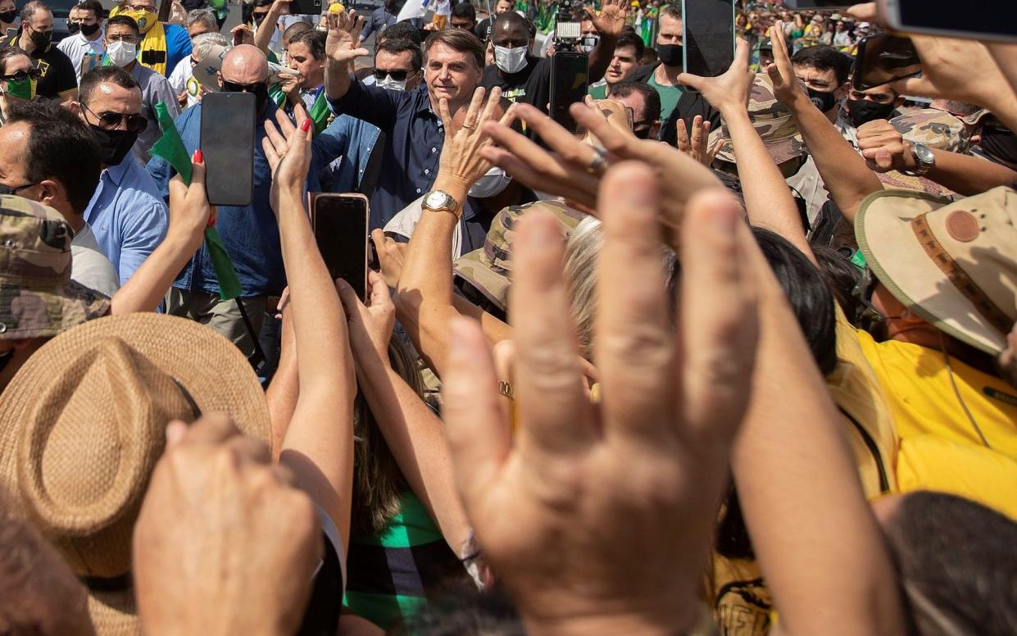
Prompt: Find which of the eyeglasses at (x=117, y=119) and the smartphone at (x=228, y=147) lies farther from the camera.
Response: the eyeglasses

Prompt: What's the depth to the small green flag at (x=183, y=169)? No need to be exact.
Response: 1.9 m

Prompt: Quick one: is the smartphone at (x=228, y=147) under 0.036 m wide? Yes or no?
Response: no

